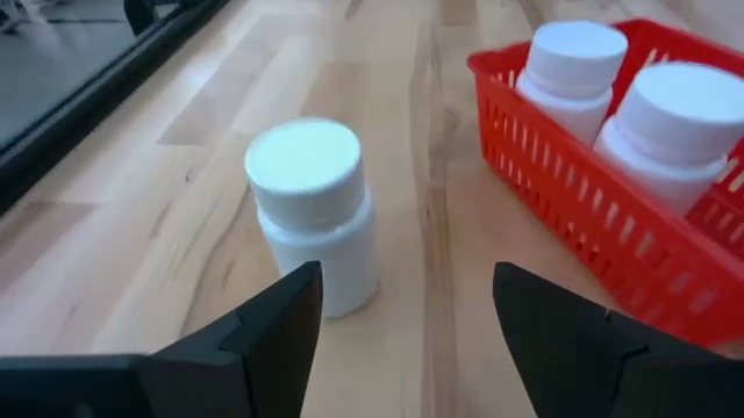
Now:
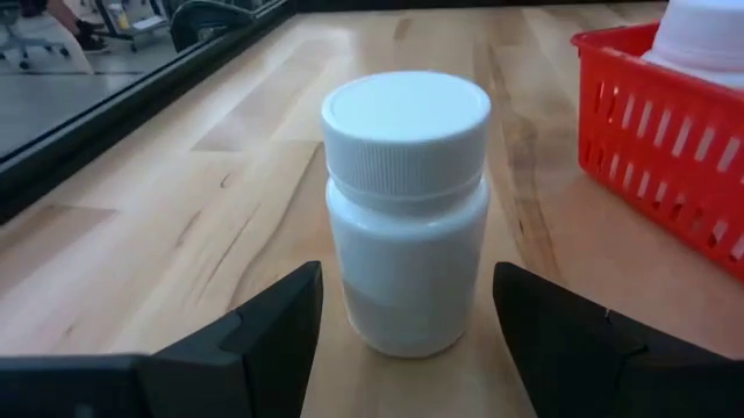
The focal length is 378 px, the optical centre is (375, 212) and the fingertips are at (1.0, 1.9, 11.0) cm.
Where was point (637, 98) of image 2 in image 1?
[510, 116]
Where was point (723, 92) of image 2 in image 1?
[563, 130]
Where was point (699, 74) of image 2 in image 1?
[556, 102]
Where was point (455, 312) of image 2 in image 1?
[361, 285]
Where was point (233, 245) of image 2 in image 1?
[199, 233]
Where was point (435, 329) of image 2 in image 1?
[348, 297]
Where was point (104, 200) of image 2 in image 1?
[83, 195]
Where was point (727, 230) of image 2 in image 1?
[574, 229]
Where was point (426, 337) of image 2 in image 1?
[343, 304]
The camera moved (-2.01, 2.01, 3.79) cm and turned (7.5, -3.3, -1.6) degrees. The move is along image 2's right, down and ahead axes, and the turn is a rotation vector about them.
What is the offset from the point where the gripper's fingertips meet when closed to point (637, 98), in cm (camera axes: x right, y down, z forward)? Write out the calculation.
Match in image 1: (510, 116)
Lens distortion: small
Corrected for the turn = (510, 116) rotated by (-7.5, 3.3, 1.6) degrees = (534, 170)
Disparity in x = 534 - 637 = -103 px
Pixels from centre = 534 - 375 = 159 px
Depth = (focal length × move right - pixels from centre × move ahead) / disparity = (378 × (-2.01) - 159 × 3.79) / (-103) = (-759.78 - 602.61) / (-103) = -1362.39 / (-103) = 13.2 cm
Right of the camera ≈ 9.3 cm
Down from the camera ≈ -4.1 cm
Offset = (right, down, depth) - fingertips = (9.3, -4.1, 13.2) - (1.0, 1.9, 11.0) = (8.3, -6.0, 2.2) cm
Between the fingers? no
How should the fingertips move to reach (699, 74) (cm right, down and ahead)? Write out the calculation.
Match in image 1: (556, 102)
Lens distortion: small
Corrected for the turn = (556, 102) rotated by (-7.5, 3.3, 1.6) degrees = (580, 157)
Disparity in x = 580 - 699 = -119 px
Pixels from centre = 580 - 375 = 205 px
Depth = (focal length × move right - pixels from centre × move ahead) / disparity = (378 × (-2.01) - 205 × 3.79) / (-119) = (-759.78 - 776.95) / (-119) = -1536.73 / (-119) = 12.9 cm
Right of the camera ≈ 11.2 cm
Down from the camera ≈ -4.8 cm
Offset = (right, down, depth) - fingertips = (11.2, -4.8, 12.9) - (1.0, 1.9, 11.0) = (10.2, -6.7, 1.9) cm
Between the fingers? no
